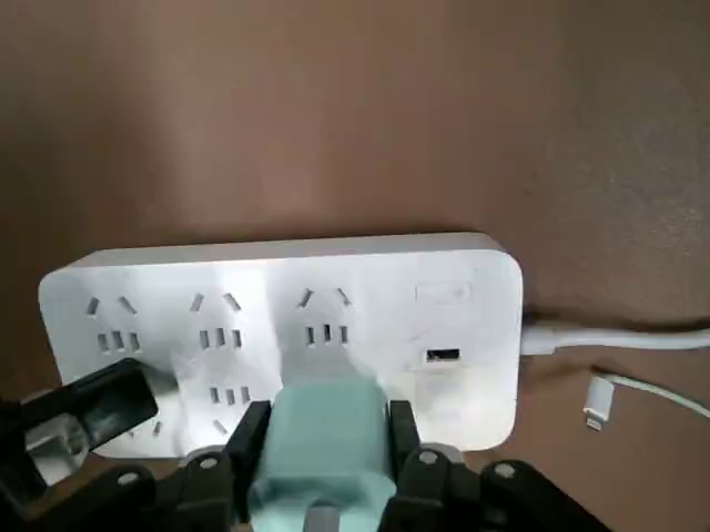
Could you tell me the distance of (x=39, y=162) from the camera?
17.3 centimetres

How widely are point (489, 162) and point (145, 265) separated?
138 mm

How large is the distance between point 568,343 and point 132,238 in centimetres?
18.7

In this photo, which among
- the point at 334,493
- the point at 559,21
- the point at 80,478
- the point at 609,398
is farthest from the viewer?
the point at 80,478

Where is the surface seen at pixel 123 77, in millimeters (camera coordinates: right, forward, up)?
(-89, 163, 73)

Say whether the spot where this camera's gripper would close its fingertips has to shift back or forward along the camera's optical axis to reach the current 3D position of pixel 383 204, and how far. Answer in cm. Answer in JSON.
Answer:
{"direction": "forward", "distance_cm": 2.0}

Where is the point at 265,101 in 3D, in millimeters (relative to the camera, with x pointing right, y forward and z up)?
(-35, 165, 64)

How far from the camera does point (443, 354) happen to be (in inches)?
6.44

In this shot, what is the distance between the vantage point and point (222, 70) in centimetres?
16.2

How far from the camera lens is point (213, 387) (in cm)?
17.1

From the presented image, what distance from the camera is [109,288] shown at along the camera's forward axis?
160 mm

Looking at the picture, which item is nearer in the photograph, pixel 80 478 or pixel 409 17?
pixel 409 17

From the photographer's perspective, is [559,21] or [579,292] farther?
[579,292]

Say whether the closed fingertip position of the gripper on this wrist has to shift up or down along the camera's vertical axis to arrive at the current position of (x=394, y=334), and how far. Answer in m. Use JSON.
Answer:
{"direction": "up", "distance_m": 0.030}

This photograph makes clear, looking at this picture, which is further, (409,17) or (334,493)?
(409,17)

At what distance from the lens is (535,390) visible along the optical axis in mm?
200

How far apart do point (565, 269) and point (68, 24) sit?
0.22 metres

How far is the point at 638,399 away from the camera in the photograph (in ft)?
0.66

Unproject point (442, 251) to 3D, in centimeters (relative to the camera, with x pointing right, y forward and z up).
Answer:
(3.1, 15.3, 0.6)

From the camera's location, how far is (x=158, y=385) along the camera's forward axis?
0.17 metres

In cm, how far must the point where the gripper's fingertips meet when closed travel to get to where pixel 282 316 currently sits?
4.1

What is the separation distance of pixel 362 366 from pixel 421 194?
7.2 centimetres

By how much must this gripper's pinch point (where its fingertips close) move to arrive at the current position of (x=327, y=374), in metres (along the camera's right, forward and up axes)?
(-0.003, 0.011, 0.013)

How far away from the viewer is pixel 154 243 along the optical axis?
182mm

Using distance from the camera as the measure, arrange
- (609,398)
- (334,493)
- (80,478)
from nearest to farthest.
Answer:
(334,493)
(609,398)
(80,478)

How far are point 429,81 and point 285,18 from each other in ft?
0.19

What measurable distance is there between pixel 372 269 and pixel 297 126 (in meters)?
0.06
